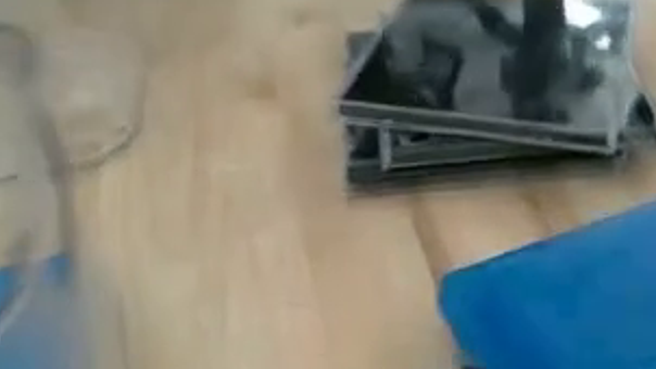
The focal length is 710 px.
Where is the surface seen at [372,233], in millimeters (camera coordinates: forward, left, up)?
(299, -19, -21)

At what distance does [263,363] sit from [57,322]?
8.3 centimetres

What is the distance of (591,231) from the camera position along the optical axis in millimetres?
245

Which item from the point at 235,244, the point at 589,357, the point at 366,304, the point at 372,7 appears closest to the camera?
the point at 589,357

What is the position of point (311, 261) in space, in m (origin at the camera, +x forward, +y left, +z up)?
(0.290, 0.006, -0.032)

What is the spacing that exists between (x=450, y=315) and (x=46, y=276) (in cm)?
16.7

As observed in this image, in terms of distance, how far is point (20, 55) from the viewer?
0.479 meters

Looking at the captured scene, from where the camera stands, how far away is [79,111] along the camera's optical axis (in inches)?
16.19

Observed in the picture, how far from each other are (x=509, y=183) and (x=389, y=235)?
6.1 cm

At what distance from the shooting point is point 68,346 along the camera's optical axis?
0.264 m

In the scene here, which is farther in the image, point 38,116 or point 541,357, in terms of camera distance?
point 38,116

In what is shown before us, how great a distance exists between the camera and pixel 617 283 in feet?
0.731

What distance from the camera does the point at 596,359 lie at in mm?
200

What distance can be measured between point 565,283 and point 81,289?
19.4cm

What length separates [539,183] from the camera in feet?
1.011

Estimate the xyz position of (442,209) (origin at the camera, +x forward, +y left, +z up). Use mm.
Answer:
(304, -50, -11)

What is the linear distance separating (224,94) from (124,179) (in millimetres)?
82

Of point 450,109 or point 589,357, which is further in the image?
point 450,109

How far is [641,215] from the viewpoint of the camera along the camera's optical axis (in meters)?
0.247

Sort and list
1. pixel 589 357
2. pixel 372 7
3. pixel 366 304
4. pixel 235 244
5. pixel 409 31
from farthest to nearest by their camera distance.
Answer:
pixel 372 7
pixel 409 31
pixel 235 244
pixel 366 304
pixel 589 357

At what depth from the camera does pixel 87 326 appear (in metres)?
0.279

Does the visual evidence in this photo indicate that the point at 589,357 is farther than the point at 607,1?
No

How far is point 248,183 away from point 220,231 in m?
0.034
